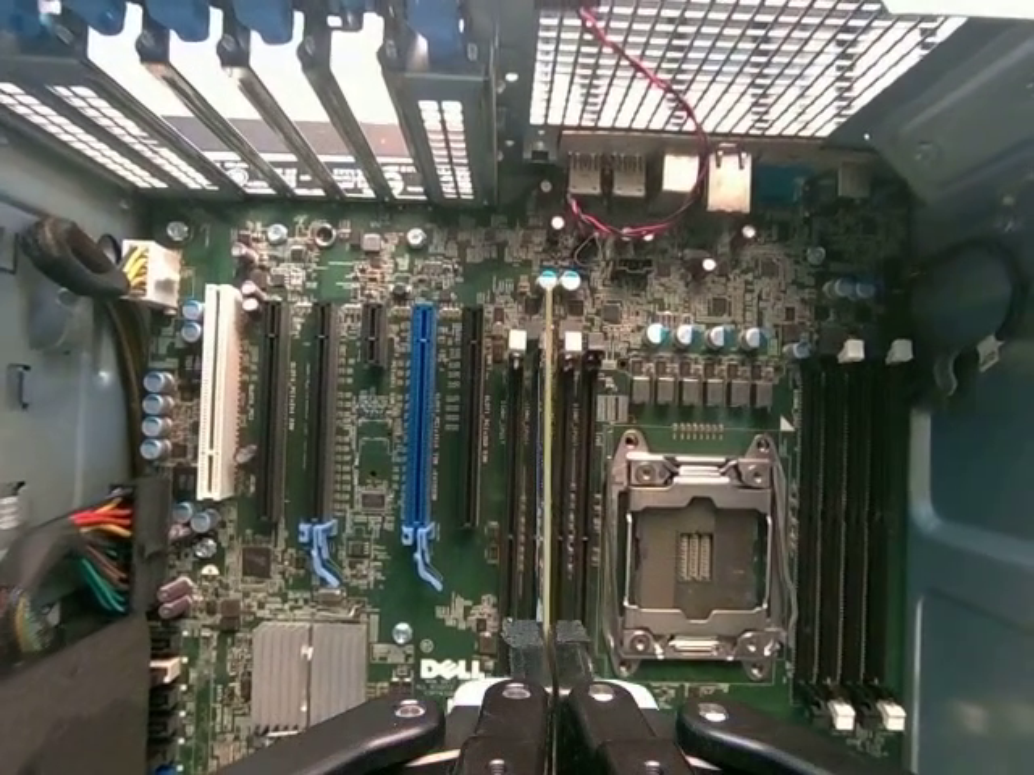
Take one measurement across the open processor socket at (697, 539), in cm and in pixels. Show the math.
Actual size ≈ 8.5 cm
Edge pixels: (693, 658), (701, 455)
Apparent size = √((701 − 693)² + (658 − 455)²) = 203 px
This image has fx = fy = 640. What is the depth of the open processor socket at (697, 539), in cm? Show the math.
Depth = focal length × actual size ÷ apparent size = 640 × 8.5 ÷ 203 = 26.8 cm
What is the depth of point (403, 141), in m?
0.206
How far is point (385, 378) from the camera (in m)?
0.269
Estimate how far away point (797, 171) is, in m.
0.262
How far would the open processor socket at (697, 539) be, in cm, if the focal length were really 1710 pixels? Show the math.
Depth = focal length × actual size ÷ apparent size = 1710 × 8.5 ÷ 203 = 71.6 cm
